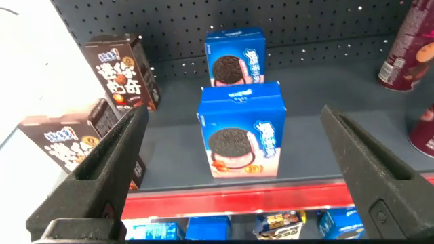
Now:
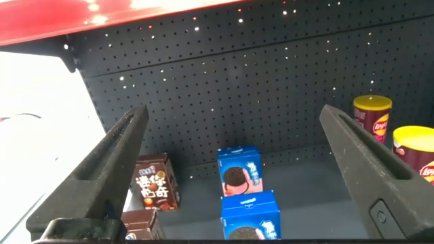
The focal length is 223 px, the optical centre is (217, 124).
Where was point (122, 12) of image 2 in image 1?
out of view
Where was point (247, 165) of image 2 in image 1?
[246, 53]
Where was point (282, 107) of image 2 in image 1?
out of view
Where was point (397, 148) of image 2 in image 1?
out of view
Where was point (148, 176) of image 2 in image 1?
[112, 64]
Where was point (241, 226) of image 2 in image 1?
[226, 127]
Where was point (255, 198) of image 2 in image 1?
[251, 91]
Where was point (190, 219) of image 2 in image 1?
[168, 121]
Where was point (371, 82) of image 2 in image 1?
out of view
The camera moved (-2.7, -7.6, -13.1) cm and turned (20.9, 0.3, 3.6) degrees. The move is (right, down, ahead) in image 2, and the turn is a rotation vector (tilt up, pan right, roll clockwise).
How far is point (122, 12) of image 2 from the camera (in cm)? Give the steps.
In image 1: out of view, so can't triangulate
Depth by eye: about 18.9 cm
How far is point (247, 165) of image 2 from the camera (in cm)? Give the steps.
In image 1: (246, 53)
Lens distortion: small
Corrected for the turn = (246, 53) rotated by (-20.9, -0.3, -3.6) degrees = (242, 135)
Parallax in y = 135 - 165 = -30 px
Pixels from centre = 135 - 124 = 11 px
Depth = (focal length * move down - pixels from centre * move ahead) / parallax = (223 * (-7.6) - 11 * (-13.1)) / (-30) = (-1694.8 - (-144.1)) / (-30) = -1550.7 / (-30) = 51.7 cm
